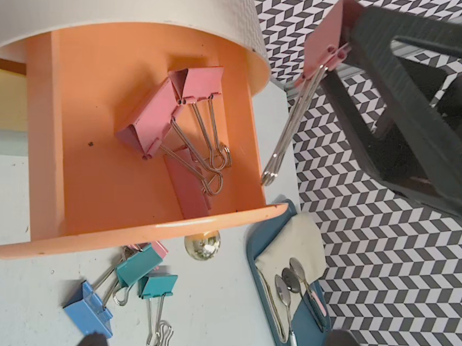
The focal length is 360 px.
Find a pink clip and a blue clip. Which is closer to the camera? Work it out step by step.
Pink clip: at (145, 132), depth ≈ 23.3 cm
Blue clip: at (87, 310), depth ≈ 35.8 cm
Comparison: 23.3 < 35.8
Answer: pink clip
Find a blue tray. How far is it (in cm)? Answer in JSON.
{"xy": [311, 339], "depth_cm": 74.4}
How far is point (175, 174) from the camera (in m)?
0.269
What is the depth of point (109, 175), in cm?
22.1
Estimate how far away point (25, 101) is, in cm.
22.2
